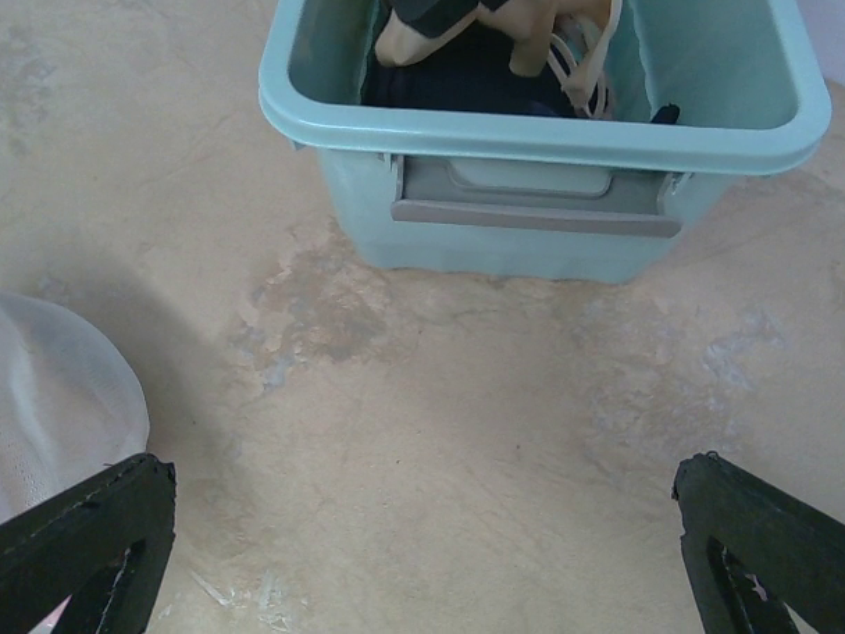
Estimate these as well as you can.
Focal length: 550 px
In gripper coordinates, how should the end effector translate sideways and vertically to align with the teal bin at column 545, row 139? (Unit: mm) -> right 42 and up 38
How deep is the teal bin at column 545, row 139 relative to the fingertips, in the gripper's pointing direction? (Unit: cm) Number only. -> 12.5
